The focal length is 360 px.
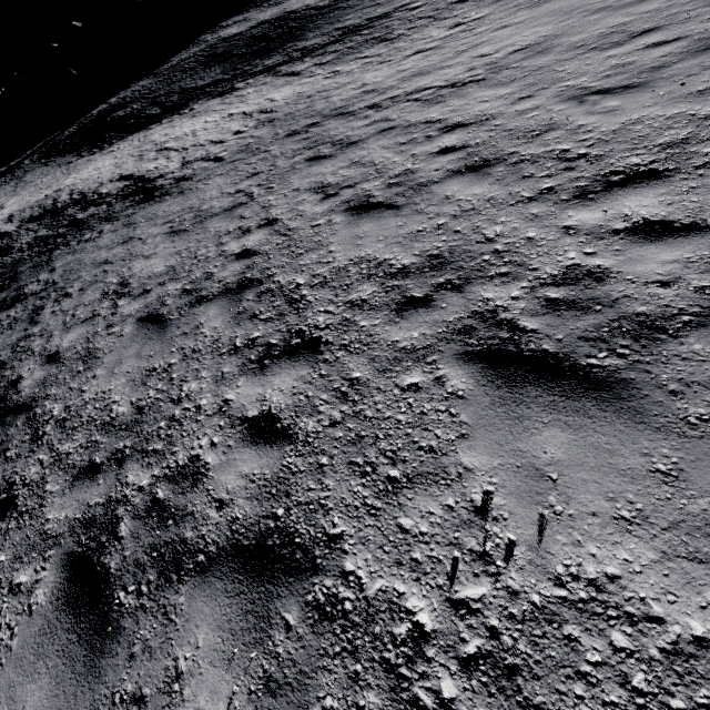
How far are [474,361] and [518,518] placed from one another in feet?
4.28

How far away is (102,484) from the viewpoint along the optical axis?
3.80m

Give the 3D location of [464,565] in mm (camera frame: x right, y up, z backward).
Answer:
(654, -1257, -2123)

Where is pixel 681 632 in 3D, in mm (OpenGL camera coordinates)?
(1513, -1287, -1645)

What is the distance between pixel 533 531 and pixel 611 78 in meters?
7.63

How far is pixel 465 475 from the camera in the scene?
8.09ft

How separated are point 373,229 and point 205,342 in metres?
2.92

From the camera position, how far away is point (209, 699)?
2164 mm

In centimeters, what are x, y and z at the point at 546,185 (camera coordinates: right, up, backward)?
(239, 212, -444)

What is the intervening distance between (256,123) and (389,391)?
17856 mm

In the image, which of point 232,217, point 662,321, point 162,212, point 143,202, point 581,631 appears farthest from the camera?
point 143,202

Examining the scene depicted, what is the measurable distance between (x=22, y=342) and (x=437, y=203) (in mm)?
9330

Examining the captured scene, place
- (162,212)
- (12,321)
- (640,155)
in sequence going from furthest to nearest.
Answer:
1. (162,212)
2. (12,321)
3. (640,155)

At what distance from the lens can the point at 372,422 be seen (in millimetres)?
3039

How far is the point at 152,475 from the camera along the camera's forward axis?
3.61 m

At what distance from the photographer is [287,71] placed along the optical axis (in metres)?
22.9

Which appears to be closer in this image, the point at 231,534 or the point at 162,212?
the point at 231,534

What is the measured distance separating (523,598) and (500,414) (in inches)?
45.7

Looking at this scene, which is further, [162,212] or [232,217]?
[162,212]

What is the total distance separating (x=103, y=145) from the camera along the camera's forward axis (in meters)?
27.9

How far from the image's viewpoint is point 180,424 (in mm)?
3965

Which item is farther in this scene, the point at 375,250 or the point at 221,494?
the point at 375,250

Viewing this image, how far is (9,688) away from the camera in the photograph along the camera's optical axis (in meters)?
2.70
